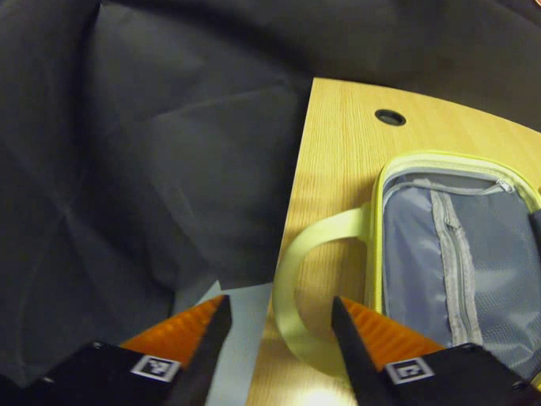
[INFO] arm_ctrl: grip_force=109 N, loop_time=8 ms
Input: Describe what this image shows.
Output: A wrist camera view of two gripper fingers pointing at the looped handle of an open, lined case on a wooden surface, with dark fabric behind and to the left.
Input: How far is pixel [412, 216] to the wooden desk at [333, 143]? In centimetres, please.
Output: ~19.3 centimeters
Input: Tell me by how much pixel [174, 136] is farther from the camera than the wooden desk at [333, 143]. In centimetres, please.
Output: Depth difference is 11.3 centimeters.
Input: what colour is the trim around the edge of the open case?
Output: yellow-green
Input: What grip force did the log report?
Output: 109 N
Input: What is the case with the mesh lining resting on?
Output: It's sitting on a light wood tabletop.
